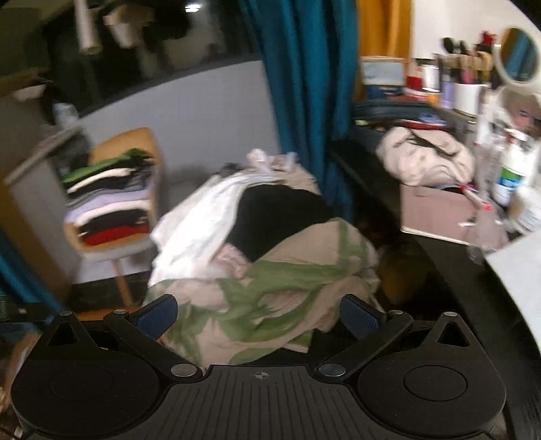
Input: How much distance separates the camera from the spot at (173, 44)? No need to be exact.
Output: around 60 in
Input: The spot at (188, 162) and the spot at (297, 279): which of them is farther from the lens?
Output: the spot at (188, 162)
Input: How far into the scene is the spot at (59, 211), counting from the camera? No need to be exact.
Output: around 57 in
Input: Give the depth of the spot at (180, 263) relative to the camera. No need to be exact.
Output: around 21 in
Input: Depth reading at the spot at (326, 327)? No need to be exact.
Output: around 18 in
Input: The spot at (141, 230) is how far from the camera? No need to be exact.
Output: around 39 in
